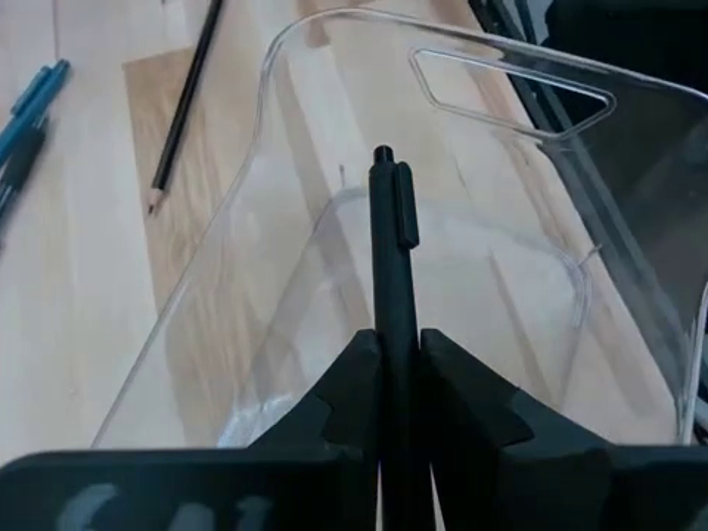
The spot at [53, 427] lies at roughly 233 millimeters from the camera.
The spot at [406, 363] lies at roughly 100 millimeters from the camera.
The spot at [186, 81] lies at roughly 304 millimeters from the camera.
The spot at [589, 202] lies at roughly 268 millimeters from the camera.
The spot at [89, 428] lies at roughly 233 millimeters from the camera.
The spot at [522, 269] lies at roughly 254 millimeters from the camera.
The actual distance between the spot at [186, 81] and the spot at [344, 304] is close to 179 millimeters.
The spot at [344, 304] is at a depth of 249 millimeters.
